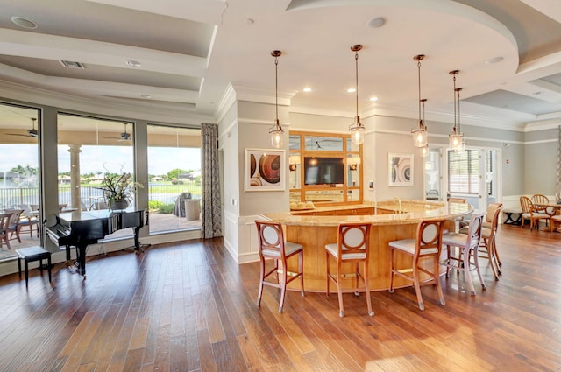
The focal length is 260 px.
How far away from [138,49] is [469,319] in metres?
5.14

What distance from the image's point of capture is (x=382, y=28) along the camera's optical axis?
2.93 metres

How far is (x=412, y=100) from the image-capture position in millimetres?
5664

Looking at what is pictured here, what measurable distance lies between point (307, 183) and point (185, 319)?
11.9 feet

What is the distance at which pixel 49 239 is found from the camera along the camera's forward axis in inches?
191

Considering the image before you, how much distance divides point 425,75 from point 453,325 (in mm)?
3659

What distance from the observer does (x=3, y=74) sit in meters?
4.00

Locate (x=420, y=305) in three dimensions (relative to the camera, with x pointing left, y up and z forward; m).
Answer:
(-1.59, -1.36, 3.01)

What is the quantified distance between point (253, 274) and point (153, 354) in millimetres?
2004

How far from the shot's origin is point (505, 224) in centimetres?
800

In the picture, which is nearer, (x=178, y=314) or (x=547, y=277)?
(x=178, y=314)

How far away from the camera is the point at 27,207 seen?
4.66 metres

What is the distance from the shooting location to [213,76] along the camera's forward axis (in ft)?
13.8

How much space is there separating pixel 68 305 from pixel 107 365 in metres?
1.56

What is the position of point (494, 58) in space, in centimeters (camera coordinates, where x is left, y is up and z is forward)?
(-301, 179, 371)

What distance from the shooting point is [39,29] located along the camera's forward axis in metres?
3.13

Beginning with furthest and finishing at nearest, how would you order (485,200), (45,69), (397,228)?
(485,200) > (45,69) > (397,228)

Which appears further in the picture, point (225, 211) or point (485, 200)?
point (485, 200)

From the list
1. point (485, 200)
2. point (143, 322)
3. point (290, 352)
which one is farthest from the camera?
point (485, 200)

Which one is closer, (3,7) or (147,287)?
(3,7)

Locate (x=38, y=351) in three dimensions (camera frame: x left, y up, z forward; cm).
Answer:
(219, -150, 238)

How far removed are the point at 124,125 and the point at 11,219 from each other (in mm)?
2639

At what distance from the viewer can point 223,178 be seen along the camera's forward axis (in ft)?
22.0
